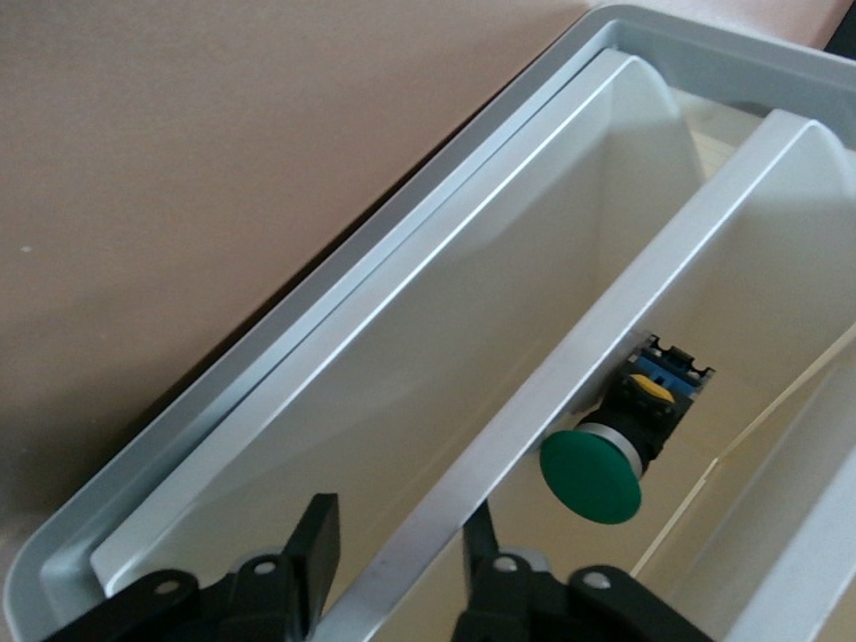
<question>How far must the jaws travel forward to reach the level of the green-capped push button at (595, 472)? Report lengths in cm. Just the number.</question>
<answer>3.3</answer>
<question>in gripper frame, up/down to the green-capped push button at (595, 472)? Report lengths in cm. Just the number. Positive means up.</question>
<answer>0.4</answer>
<question>Relative to my fingertips, how far to the side is the green-capped push button at (595, 472)? Report lengths in cm. Just the number. Count right as positive.</question>
<answer>7.2</answer>
